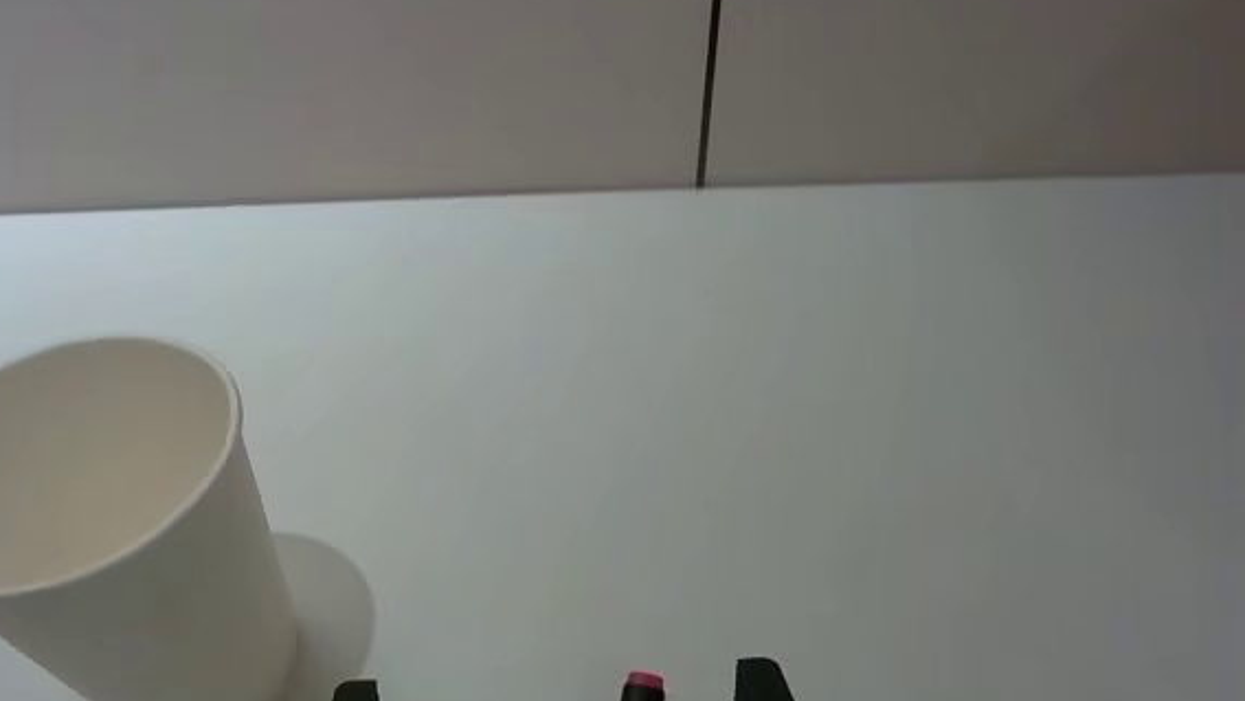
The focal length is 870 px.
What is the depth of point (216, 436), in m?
0.25
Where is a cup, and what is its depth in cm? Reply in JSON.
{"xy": [75, 497], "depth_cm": 26.1}
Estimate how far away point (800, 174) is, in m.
0.48
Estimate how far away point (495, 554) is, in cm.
34.0
